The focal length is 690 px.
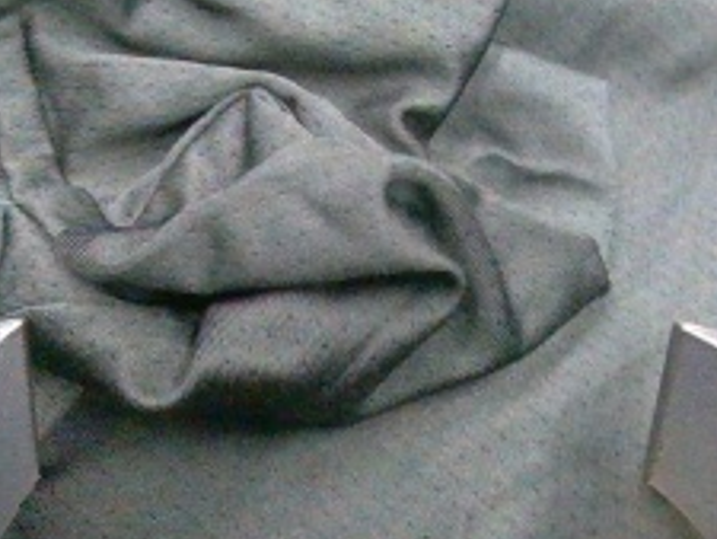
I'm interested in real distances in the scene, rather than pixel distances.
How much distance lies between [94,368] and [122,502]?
19 millimetres

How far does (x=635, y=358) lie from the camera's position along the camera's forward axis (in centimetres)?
10.8

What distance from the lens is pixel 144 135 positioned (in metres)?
0.113

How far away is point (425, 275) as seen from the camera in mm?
103

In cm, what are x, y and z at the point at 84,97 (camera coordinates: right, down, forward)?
(-4.6, -2.9, 11.3)

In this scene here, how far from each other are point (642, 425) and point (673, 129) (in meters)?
0.064

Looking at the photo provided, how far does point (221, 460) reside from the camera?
95 mm

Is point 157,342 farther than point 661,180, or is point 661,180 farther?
point 661,180

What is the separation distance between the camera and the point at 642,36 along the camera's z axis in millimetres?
146

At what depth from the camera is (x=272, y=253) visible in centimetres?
9.8

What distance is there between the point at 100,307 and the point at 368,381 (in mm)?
39

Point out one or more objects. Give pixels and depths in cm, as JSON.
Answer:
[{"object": "cloth", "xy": [291, 256], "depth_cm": 9.8}]

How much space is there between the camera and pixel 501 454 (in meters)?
0.099

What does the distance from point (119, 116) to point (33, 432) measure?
54mm

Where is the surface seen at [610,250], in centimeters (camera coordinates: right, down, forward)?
(4.1, -0.3, 12.1)

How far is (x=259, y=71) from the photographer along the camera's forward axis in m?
0.118
